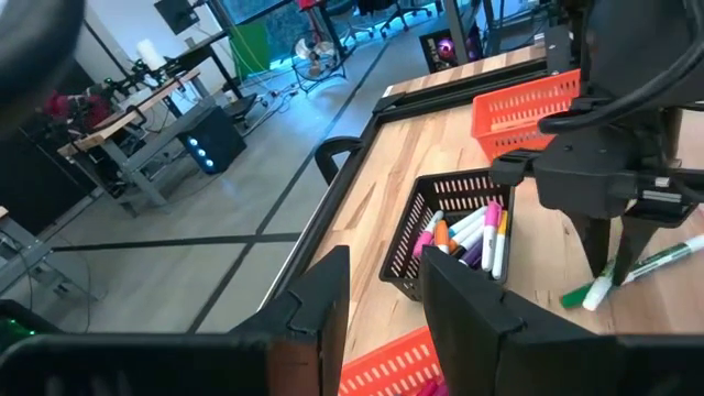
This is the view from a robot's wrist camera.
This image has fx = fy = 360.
1. To check whether a tray fits between them, you run a ruler from the pink marker at 426,234 toward the green Expo marker at 587,296. Which way in the picture does it point, left or right?
right
2. To line the pink marker at 426,234 up horizontally with the green Expo marker at 587,296 in the image, which way should it slide, right or left?
right
